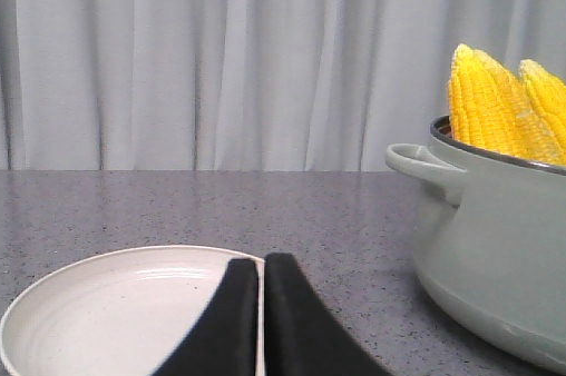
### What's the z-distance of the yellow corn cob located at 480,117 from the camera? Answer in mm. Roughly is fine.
402

